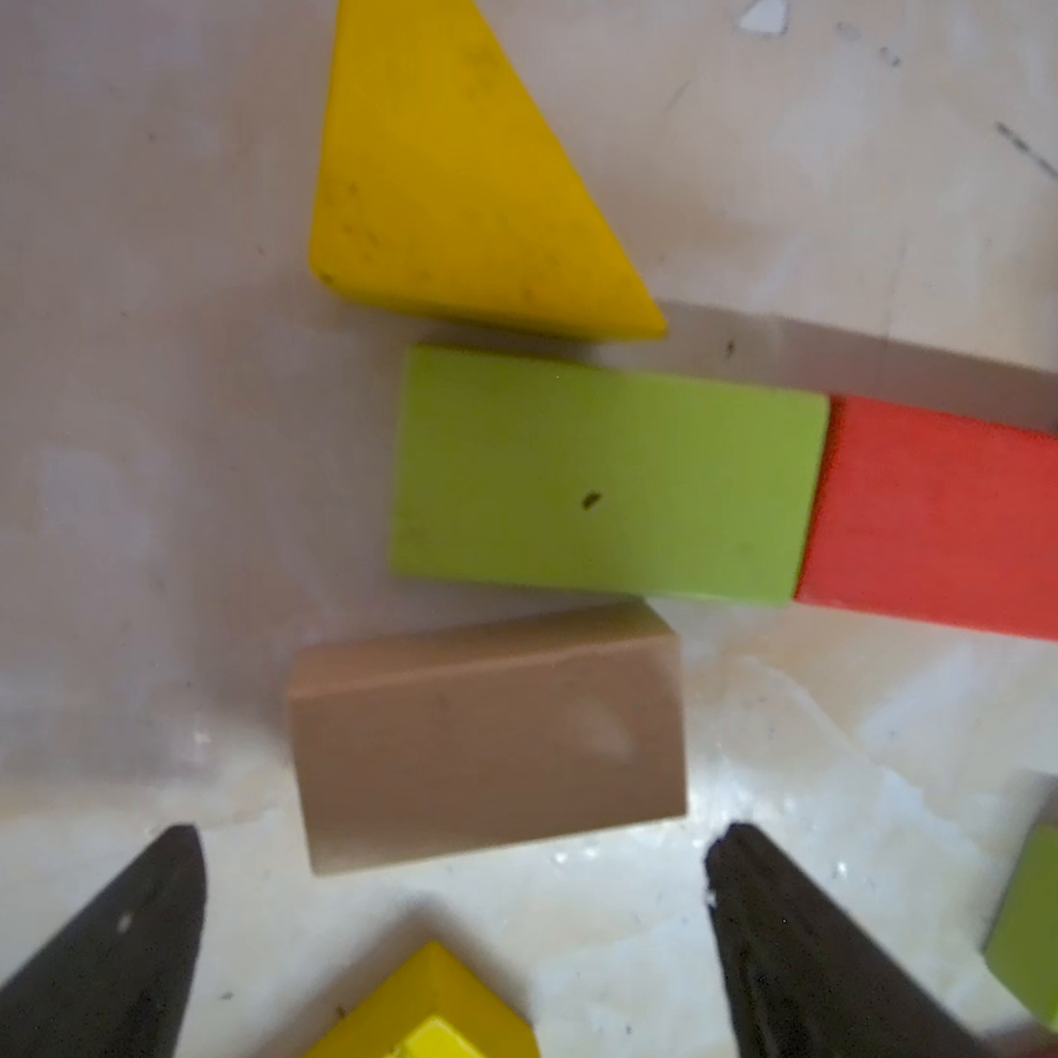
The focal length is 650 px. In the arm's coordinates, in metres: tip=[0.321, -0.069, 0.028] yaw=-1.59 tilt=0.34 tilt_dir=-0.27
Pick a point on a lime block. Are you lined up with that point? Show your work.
Lime block: pixel (604, 477)
Going straight down, the gripper lands at: (455, 843)
Offset right in the picture ≈ 0.021 m
Offset up in the picture ≈ 0.052 m
Picture right, in the arm's axes = (cos(yaw), sin(yaw)) = (cos(-1.59), sin(-1.59)) = (-0.019, -1.000)
Picture up, in the arm's axes = (-sin(yaw), cos(yaw)) = (1.000, -0.019)
Move = offset right × picture right + offset up × picture up = 0.021 × (-0.019, -1.000) + 0.052 × (1.000, -0.019) = (0.052, -0.022) m
New position = tip + move = (0.321, -0.069) + (0.052, -0.022) = (0.373, -0.091) m
Length of the move = √(0.052² + (-0.022)²) = 0.056 m
Lined up (within 0.02 m)? 0.056 ≥ 0.02, so no
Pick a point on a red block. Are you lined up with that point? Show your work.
Red block: pixel (993, 525)
Going straight down, the gripper lands at: (455, 843)
Offset right in the picture ≈ 0.080 m
Offset up in the picture ≈ 0.045 m
Picture right, in the arm's axes = (cos(yaw), sin(yaw)) = (cos(-1.59), sin(-1.59)) = (-0.019, -1.000)
Picture up, in the arm's axes = (-sin(yaw), cos(yaw)) = (1.000, -0.019)
Move = offset right × picture right + offset up × picture up = 0.080 × (-0.019, -1.000) + 0.045 × (1.000, -0.019) = (0.043, -0.081) m
New position = tip + move = (0.321, -0.069) + (0.043, -0.081) = (0.364, -0.150) m
Length of the move = √(0.043² + (-0.081)²) = 0.092 m
Lined up (within 0.02 m)? 0.092 ≥ 0.02, so no
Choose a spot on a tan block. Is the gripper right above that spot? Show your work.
Tan block: pixel (481, 735)
Going straight down, the gripper lands at: (455, 843)
Offset right in the picture ≈ 0.004 m
Offset up in the picture ≈ 0.016 m
Picture right, in the arm's axes = (cos(yaw), sin(yaw)) = (cos(-1.59), sin(-1.59)) = (-0.019, -1.000)
Picture up, in the arm's axes = (-sin(yaw), cos(yaw)) = (1.000, -0.019)
Move = offset right × picture right + offset up × picture up = 0.004 × (-0.019, -1.000) + 0.016 × (1.000, -0.019) = (0.016, -0.004) m
New position = tip + move = (0.321, -0.069) + (0.016, -0.004) = (0.337, -0.073) m
Length of the move = √(0.016² + (-0.004)²) = 0.016 m
Lined up (within 0.02 m)? 0.016 < 0.02, so yes
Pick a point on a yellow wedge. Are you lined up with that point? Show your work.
Yellow wedge: pixel (442, 158)
Going straight down, the gripper lands at: (455, 843)
Offset right in the picture ≈ -0.002 m
Offset up in the picture ≈ 0.087 m
Picture right, in the arm's axes = (cos(yaw), sin(yaw)) = (cos(-1.59), sin(-1.59)) = (-0.019, -1.000)
Picture up, in the arm's axes = (-sin(yaw), cos(yaw)) = (1.000, -0.019)
Move = offset right × picture right + offset up × picture up = -0.002 × (-0.019, -1.000) + 0.087 × (1.000, -0.019) = (0.087, 0.000) m
New position = tip + move = (0.321, -0.069) + (0.087, 0.000) = (0.408, -0.069) m
Length of the move = √(0.087² + 0.000²) = 0.087 m
Lined up (within 0.02 m)? 0.087 ≥ 0.02, so no
